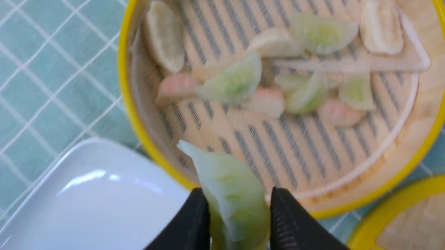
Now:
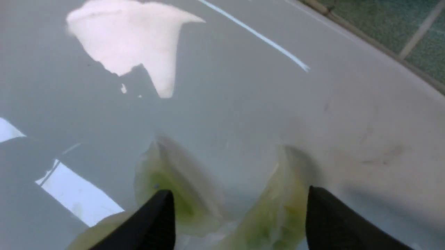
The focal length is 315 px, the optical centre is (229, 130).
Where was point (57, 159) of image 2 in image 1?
out of view
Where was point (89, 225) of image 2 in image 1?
out of view
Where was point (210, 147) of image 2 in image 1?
out of view
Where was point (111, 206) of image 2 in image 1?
out of view
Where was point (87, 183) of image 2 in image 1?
out of view
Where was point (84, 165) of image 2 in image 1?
out of view
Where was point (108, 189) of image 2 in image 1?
out of view
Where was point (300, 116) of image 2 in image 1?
out of view
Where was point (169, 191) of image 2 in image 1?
on the gripper
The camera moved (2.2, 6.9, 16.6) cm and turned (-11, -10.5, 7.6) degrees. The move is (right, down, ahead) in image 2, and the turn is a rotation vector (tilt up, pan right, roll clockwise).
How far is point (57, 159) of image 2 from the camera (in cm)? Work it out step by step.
In image 1: out of view, so can't triangulate
Depth by eye ≈ 16.6 cm
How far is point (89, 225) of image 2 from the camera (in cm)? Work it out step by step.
In image 1: out of view, so can't triangulate
Depth by eye ≈ 16.7 cm
